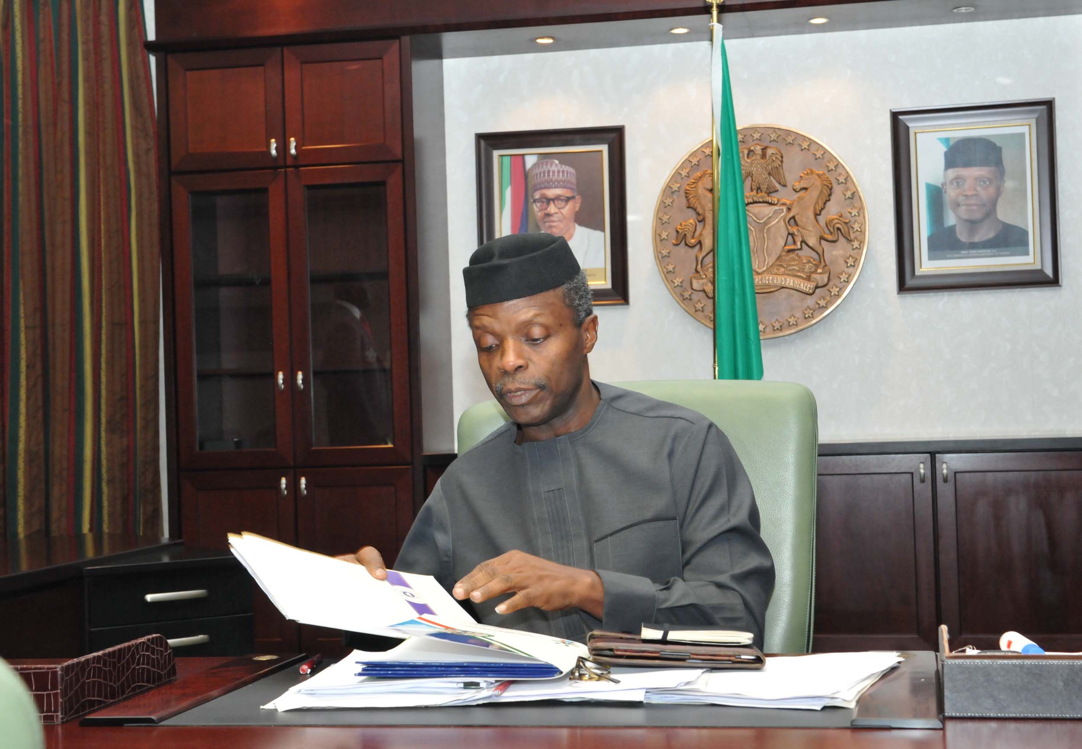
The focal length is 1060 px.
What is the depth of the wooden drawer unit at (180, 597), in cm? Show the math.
Opposite edges: (86, 600), (254, 584)
True size ~ 34.9 cm
Size in pixels = sqrt((254 - 86)**2 + (600 - 584)**2) = 169 px
Depth = focal length * true size / size in pixels = 1060 * 34.9 / 169 = 218.9 cm
